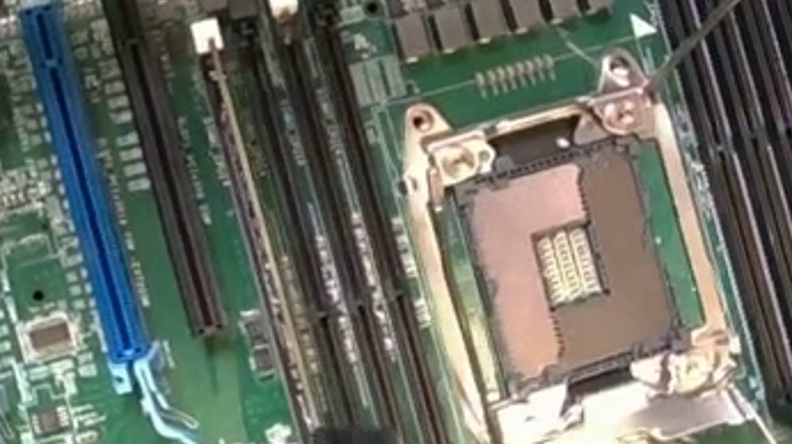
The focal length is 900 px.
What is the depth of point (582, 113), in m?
0.24
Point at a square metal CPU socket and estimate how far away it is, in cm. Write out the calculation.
Position in the image: (564, 271)
Opposite edges: (526, 112), (612, 442)
Span in the image = sqrt((612 - 526)**2 + (442 - 112)**2) = 341 px
True span ~ 8.8 cm
Depth = focal length * true span / span in the image = 900 * 8.8 / 341 = 23.2 cm
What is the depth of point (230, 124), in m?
0.23
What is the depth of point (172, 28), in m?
0.23
